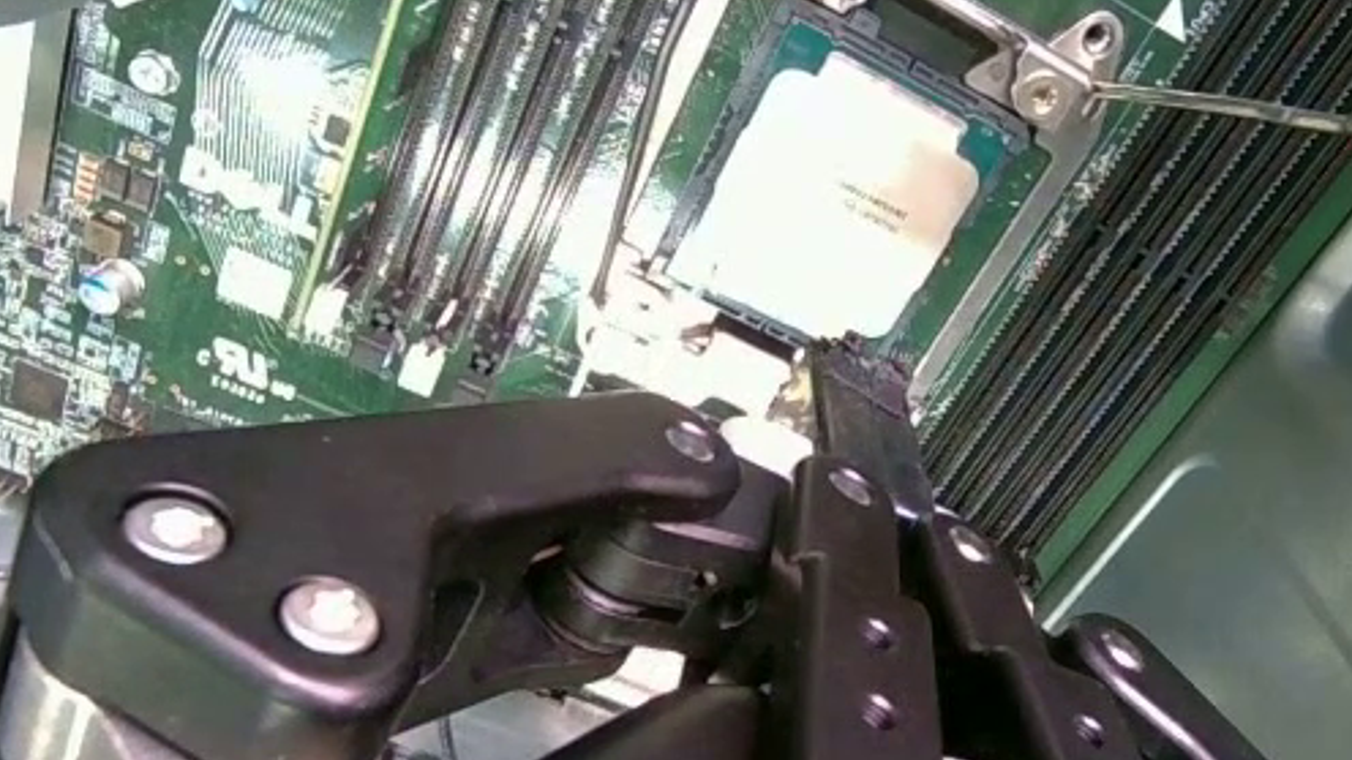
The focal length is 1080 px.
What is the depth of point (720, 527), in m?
0.113
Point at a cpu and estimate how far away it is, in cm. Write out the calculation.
Pixel: (840, 202)
Opposite edges: (772, 320), (899, 88)
Apparent size = sqrt((899 - 772)**2 + (320 - 88)**2) = 264 px
Real size ~ 4.8 cm
Distance = focal length * real size / apparent size = 1080 * 4.8 / 264 = 19.6 cm
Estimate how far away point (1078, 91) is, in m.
0.190
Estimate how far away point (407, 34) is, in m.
0.169
